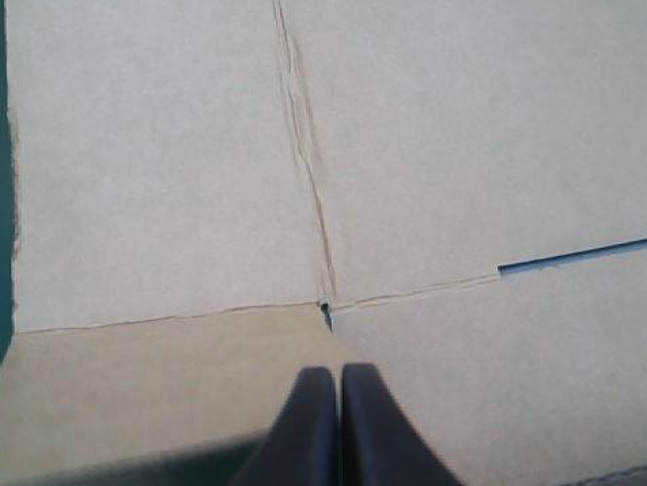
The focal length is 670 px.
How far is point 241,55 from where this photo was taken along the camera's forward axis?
0.266m

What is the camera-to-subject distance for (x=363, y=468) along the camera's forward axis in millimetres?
84

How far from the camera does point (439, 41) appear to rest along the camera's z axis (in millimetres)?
262

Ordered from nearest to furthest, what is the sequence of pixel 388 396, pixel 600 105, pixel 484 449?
pixel 388 396 < pixel 484 449 < pixel 600 105

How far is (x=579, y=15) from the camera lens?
0.261 meters

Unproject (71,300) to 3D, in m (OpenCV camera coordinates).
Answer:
(-0.088, 0.020, 0.237)

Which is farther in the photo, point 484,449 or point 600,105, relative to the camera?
point 600,105

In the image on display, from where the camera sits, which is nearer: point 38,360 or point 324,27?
point 38,360

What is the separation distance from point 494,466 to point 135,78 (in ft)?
0.632

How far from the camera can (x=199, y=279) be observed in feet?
0.776

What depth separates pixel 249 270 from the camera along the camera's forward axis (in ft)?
0.776

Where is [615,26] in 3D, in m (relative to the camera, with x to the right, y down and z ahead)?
(0.112, -0.083, 0.259)

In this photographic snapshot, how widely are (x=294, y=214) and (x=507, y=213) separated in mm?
76

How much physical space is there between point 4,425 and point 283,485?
0.585 ft

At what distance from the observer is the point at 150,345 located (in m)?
0.228

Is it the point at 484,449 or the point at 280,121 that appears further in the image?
the point at 280,121

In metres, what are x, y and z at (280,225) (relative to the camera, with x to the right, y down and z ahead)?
(-0.015, -0.006, 0.241)

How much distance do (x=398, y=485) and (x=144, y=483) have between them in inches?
6.31

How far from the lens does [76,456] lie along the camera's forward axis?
220 mm

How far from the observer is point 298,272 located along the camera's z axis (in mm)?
235

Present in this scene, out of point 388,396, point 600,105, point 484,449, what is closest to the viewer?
point 388,396

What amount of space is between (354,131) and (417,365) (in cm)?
9.0

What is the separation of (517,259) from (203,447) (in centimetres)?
12.2
